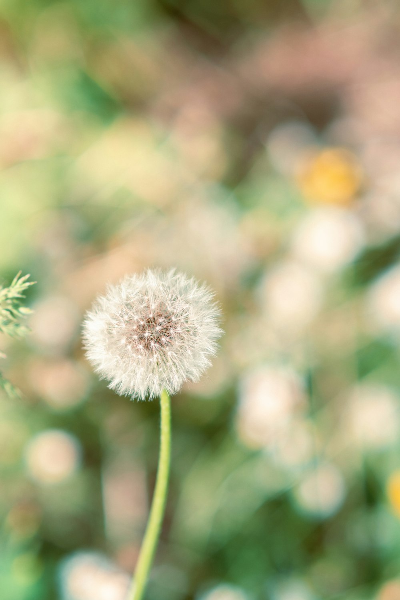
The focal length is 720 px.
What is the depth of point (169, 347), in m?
0.213
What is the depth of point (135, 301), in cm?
21.7
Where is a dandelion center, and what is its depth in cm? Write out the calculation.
Location: (152, 330)
Endpoints: (129, 344), (173, 316)
Apparent span = √((173 - 129)² + (344 - 316)²) = 52 px
Physical span ≈ 1.6 cm
Distance = focal length × physical span / apparent span = 720 × 1.6 / 52 = 22.2 cm
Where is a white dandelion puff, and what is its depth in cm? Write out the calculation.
Location: (152, 333)
Endpoints: (91, 362), (215, 304)
Apparent span = √((215 - 91)² + (362 - 304)²) = 137 px
Physical span ≈ 4.1 cm
Distance = focal length × physical span / apparent span = 720 × 4.1 / 137 = 21.5 cm
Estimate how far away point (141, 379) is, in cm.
20.9
